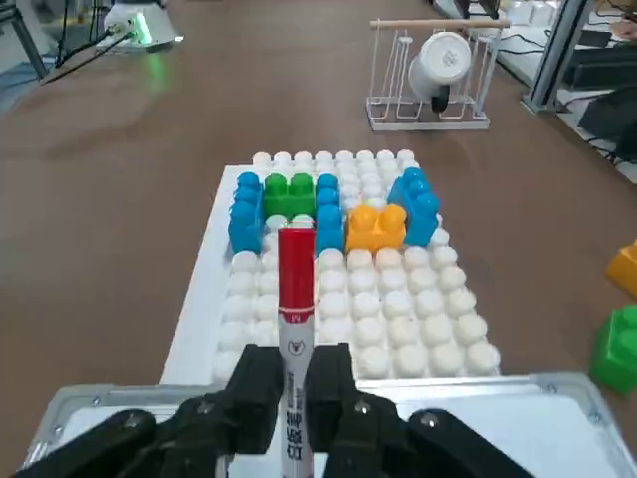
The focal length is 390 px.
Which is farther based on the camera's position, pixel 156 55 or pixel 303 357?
pixel 156 55

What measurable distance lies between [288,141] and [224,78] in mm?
379

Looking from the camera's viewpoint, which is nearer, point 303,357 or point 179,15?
point 303,357

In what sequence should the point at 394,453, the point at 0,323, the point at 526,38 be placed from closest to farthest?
the point at 394,453 < the point at 0,323 < the point at 526,38

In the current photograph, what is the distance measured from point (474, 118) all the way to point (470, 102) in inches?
2.90

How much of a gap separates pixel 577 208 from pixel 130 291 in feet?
1.99

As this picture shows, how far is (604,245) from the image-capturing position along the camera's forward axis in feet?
1.61

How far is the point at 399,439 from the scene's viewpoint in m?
0.10

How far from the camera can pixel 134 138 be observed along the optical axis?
69.9 centimetres

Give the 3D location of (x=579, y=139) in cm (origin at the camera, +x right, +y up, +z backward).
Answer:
(48.2, 19.3, -71.3)

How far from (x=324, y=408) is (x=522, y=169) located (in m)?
0.64

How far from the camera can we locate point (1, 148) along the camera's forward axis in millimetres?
672

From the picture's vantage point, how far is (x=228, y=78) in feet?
3.10

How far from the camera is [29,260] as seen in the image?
18.23 inches

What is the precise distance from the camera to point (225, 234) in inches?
18.99

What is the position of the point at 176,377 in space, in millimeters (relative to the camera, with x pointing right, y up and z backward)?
(-128, -120, -340)

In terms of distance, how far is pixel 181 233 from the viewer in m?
0.50
